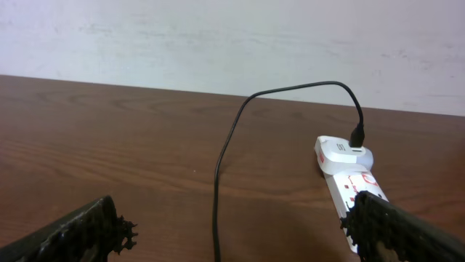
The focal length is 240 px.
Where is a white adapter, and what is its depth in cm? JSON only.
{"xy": [344, 161], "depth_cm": 31.6}
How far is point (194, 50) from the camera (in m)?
0.576
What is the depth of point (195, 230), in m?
0.271
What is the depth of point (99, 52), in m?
0.608
